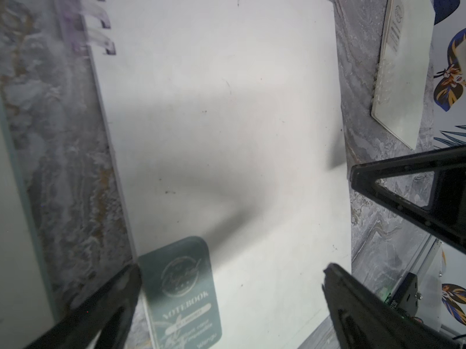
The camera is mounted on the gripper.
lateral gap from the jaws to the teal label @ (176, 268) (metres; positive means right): -0.03
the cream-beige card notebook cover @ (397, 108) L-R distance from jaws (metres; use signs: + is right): 0.21
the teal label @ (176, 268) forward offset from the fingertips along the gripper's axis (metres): 0.01
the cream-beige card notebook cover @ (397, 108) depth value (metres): 0.25
